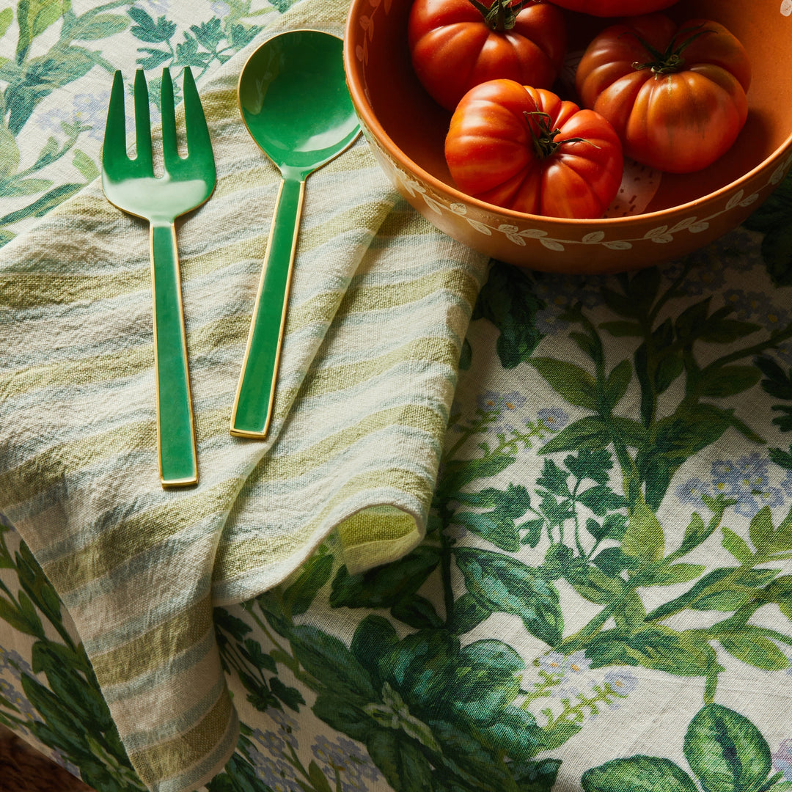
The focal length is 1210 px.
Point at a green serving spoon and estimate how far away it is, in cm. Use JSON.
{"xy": [297, 147], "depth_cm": 75.3}
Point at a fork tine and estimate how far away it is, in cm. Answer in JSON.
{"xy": [142, 125], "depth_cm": 74.2}
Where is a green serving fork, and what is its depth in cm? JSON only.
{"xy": [166, 261], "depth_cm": 70.5}
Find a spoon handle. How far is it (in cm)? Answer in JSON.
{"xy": [268, 317], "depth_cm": 69.0}
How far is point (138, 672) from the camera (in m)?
0.63
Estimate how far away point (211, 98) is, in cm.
76.2
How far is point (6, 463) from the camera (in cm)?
63.6
